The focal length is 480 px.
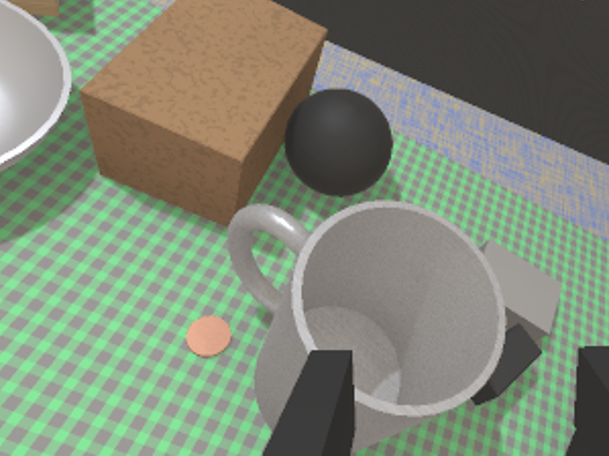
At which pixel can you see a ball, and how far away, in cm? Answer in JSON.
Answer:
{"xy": [339, 143], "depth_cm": 26.0}

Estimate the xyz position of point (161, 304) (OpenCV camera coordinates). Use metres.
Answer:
(-0.064, 0.037, 0.261)

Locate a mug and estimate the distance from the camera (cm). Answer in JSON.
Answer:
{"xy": [375, 308], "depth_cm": 25.7}

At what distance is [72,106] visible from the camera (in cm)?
30.9

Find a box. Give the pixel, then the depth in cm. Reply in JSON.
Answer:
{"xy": [202, 98], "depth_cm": 24.6}

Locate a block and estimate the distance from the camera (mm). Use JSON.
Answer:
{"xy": [510, 363], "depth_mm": 243}

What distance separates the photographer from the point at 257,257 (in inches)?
11.09

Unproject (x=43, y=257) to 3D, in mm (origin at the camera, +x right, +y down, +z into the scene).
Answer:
(-116, 14, 264)

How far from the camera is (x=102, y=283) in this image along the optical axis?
0.26 meters

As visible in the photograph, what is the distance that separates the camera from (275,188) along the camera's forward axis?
12.06 inches

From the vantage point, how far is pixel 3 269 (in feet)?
0.85

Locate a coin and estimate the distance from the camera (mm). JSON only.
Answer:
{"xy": [208, 336], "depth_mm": 254}

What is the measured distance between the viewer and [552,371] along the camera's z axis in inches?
10.82

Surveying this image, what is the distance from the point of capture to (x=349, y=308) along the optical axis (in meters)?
0.27

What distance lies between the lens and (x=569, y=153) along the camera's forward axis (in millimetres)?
381
